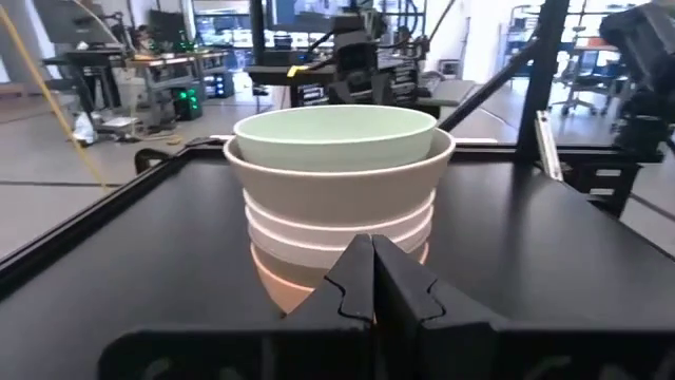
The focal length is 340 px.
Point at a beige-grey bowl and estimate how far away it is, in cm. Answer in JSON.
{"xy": [352, 198], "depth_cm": 20.0}
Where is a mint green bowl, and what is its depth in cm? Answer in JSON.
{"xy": [335, 147], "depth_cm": 19.8}
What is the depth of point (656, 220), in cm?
228.7
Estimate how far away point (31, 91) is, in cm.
560.3
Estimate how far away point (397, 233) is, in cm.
22.1
